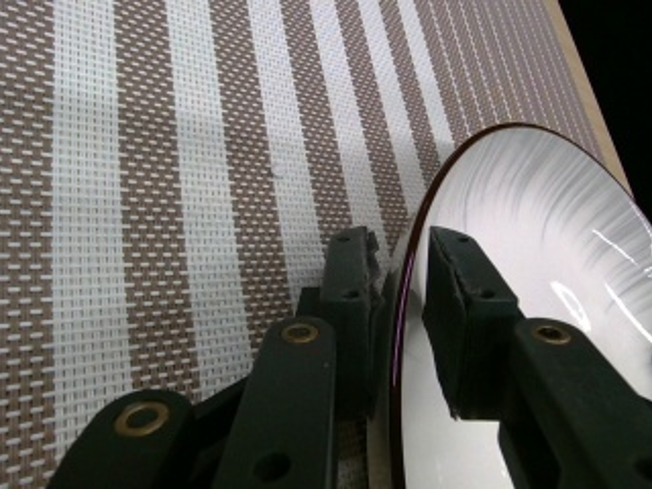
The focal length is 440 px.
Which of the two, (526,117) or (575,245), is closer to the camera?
(575,245)

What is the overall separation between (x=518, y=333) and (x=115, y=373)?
6.7 cm

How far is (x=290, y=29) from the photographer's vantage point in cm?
13.4

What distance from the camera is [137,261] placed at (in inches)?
3.44

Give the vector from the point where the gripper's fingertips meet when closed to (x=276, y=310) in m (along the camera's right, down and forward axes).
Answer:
(-0.030, 0.007, -0.013)

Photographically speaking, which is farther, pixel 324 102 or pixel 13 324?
pixel 324 102

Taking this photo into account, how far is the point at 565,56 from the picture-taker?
0.907 ft

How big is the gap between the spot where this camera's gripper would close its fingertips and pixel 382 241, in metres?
0.014

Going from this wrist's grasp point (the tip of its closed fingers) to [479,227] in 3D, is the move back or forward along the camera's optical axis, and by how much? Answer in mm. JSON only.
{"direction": "forward", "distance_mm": 26}

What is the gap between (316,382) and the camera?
0.193ft

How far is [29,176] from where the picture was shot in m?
0.082

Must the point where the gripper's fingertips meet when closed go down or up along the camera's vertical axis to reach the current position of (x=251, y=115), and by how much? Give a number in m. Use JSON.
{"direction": "up", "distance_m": 0.040}

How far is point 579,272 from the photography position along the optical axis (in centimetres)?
17.1

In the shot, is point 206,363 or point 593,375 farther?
point 206,363

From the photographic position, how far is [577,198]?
16.2 cm

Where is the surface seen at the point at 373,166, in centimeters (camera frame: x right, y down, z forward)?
(1.5, -2.4, 13.4)

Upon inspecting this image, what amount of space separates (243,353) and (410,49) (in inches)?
5.26

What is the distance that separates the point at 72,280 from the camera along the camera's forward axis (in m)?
0.080

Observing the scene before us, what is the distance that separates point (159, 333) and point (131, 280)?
0.037 ft

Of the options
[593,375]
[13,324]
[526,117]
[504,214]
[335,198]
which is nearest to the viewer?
[593,375]

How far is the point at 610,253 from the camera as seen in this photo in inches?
6.77

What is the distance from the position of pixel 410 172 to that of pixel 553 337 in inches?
3.48

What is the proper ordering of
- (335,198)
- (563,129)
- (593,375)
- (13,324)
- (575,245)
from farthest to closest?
(563,129), (575,245), (335,198), (13,324), (593,375)

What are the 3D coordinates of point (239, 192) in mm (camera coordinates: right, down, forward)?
(-20, -12, 105)

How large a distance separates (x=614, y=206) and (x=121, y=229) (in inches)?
6.76

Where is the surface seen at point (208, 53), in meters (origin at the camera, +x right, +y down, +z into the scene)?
(-0.029, -0.048, 0.113)

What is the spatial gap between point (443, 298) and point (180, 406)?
4.9 centimetres
